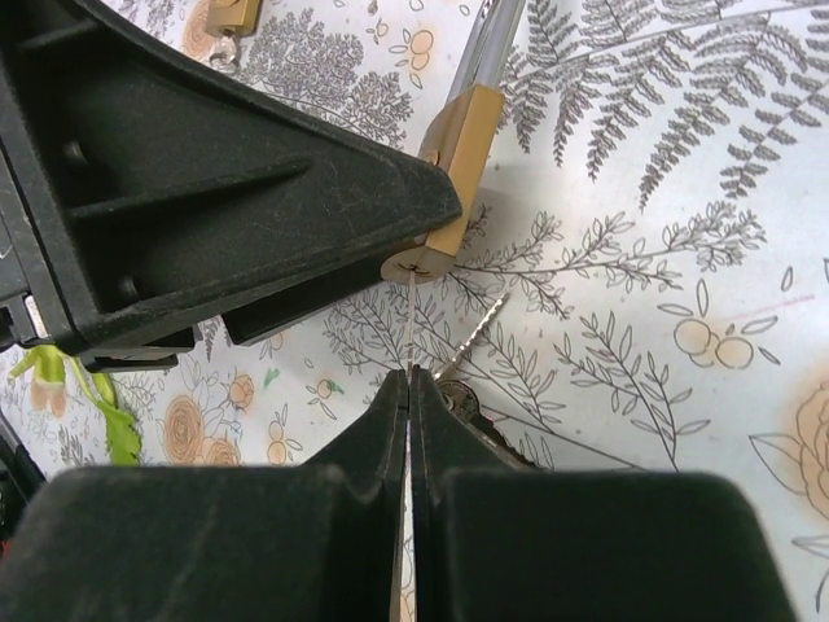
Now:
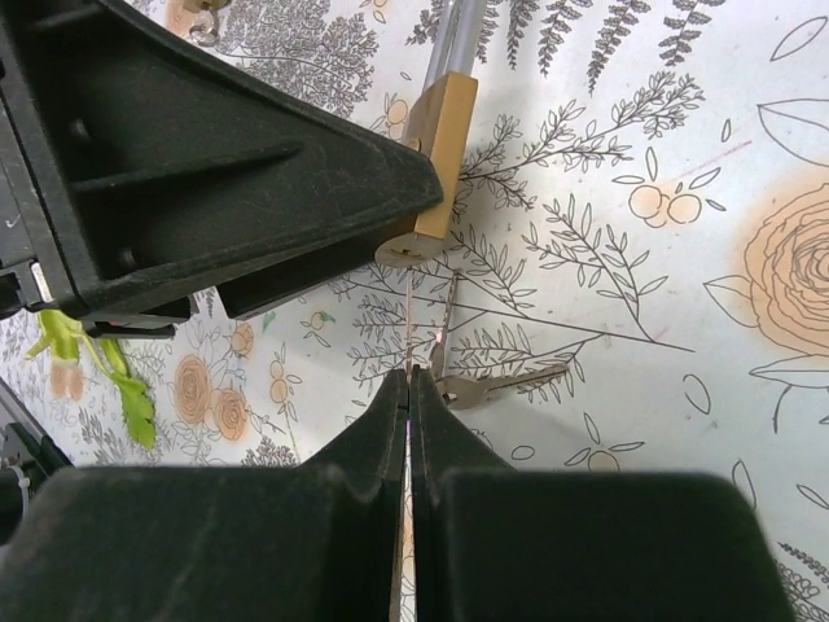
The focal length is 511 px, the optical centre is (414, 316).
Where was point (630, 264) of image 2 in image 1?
[669, 400]
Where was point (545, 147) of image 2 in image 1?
[587, 256]
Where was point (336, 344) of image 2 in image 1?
[342, 417]
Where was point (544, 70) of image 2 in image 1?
[592, 174]
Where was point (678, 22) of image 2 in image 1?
[743, 153]
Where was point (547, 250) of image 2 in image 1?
[580, 366]
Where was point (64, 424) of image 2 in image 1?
[42, 438]
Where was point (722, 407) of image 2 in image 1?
hidden
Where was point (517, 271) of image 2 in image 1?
[546, 381]
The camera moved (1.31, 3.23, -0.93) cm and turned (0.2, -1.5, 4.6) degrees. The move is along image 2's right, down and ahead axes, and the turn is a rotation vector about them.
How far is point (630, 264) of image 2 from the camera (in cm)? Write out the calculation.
Same point in image 1: (669, 400)
Lens distortion: small
With the camera's turn undone = (669, 400) rotated by (-0.2, 1.5, -4.6) degrees = (692, 381)
Shift in y = 381 - 264 = 117 px
Pixels from centre = 381 - 316 = 65 px
Depth = (focal length * move down - pixels from centre * move ahead) / shift = (511 * 3.23 - 65 * (-0.93)) / 117 = (1650.53 - (-60.45)) / 117 = 1710.98 / 117 = 14.6 cm
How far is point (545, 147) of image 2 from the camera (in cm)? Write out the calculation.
Same point in image 1: (587, 256)
Lens distortion: small
With the camera's turn undone = (587, 256) rotated by (-0.2, 1.5, -4.6) degrees = (597, 243)
Shift in y = 243 - 147 = 96 px
Pixels from centre = 243 - 316 = -73 px
Depth = (focal length * move down - pixels from centre * move ahead) / shift = (511 * 3.23 - (-73) * (-0.93)) / 96 = (1650.53 - 67.89) / 96 = 1582.64 / 96 = 16.5 cm
